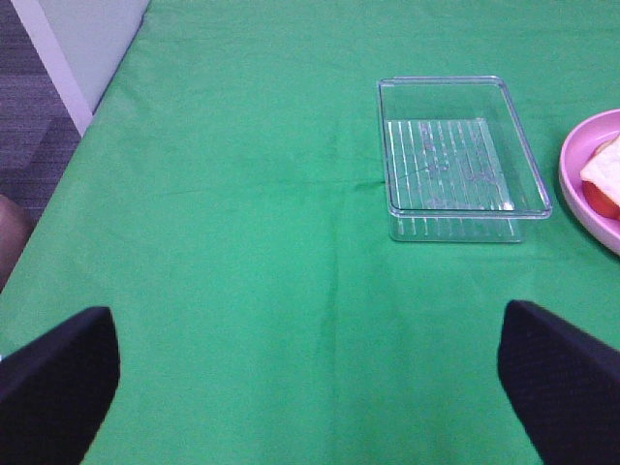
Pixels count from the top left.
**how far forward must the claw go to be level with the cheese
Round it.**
Around 0.34 m forward.

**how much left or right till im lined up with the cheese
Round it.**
Around 0.28 m to the right.

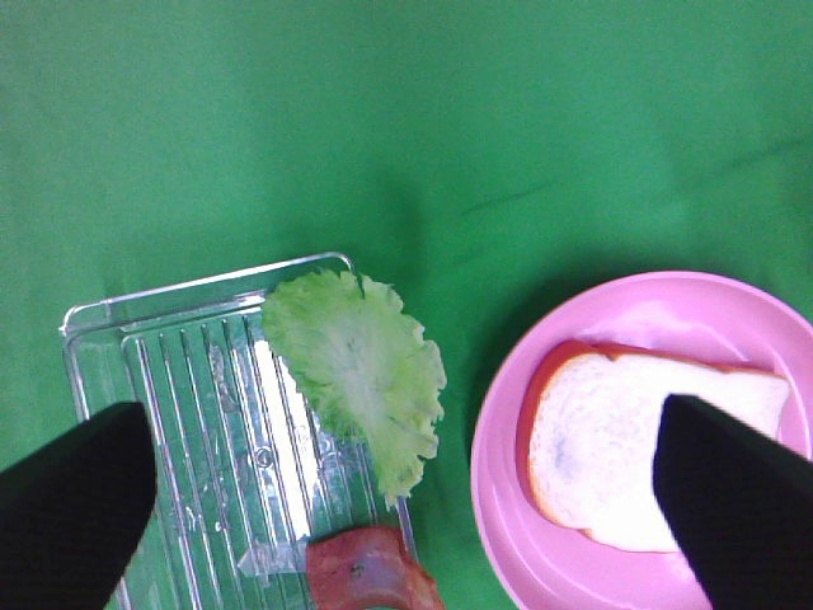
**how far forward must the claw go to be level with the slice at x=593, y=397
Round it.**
Around 0.18 m forward.

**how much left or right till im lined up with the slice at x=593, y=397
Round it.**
Around 0.10 m to the right.

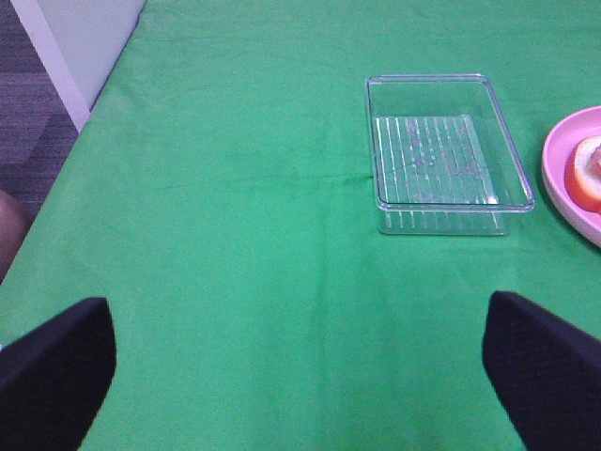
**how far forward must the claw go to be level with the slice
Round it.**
Around 0.33 m forward.

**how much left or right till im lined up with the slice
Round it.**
Around 0.28 m to the right.

